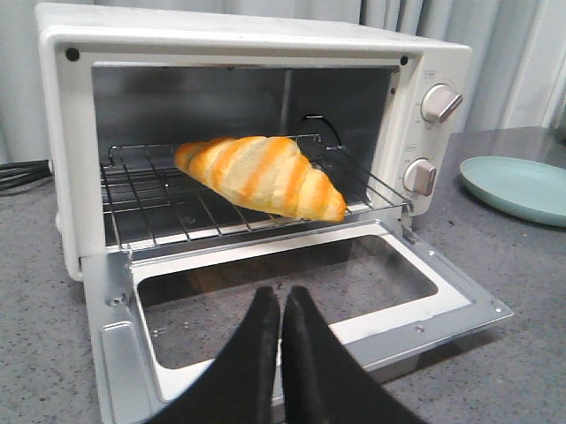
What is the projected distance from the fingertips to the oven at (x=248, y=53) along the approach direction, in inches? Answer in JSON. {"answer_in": 9}
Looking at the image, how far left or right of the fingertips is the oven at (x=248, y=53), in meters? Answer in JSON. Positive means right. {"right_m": -0.02}
